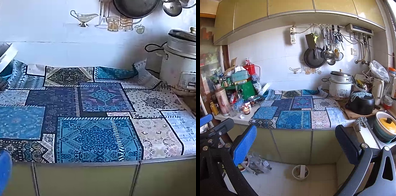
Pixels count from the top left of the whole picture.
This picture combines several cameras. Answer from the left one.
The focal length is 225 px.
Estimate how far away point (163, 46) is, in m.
0.999
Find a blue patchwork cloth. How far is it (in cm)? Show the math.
Location: (89, 122)
Opposite edges: (55, 140), (139, 140)
Apparent size = 139 - 55 = 84 px
True size ≈ 25.5 cm
Depth = focal length · true size / apparent size = 225 · 25.5 / 84 = 68.3 cm
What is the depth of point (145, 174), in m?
0.709
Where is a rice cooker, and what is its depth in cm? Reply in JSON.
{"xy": [187, 64], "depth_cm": 89.9}
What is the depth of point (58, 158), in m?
0.601
